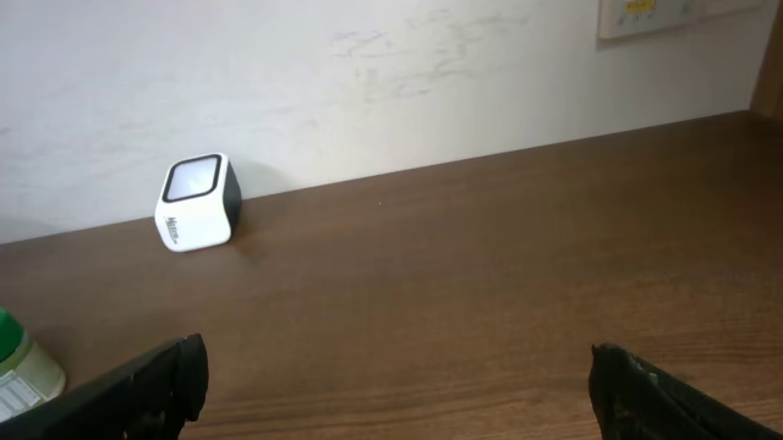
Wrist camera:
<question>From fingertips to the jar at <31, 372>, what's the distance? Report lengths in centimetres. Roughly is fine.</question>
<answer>37 centimetres.</answer>
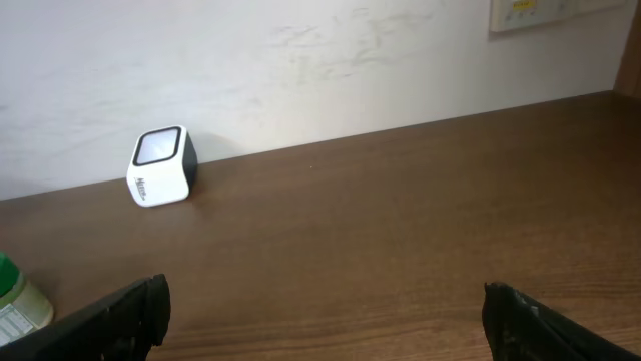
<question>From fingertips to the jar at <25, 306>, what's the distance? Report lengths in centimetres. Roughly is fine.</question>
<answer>37 centimetres.</answer>
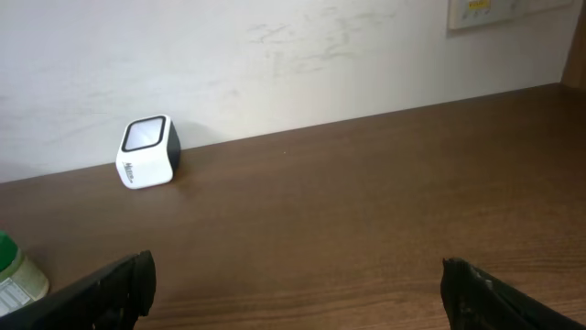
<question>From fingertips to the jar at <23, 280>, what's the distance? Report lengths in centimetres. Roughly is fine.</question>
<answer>36 centimetres.</answer>
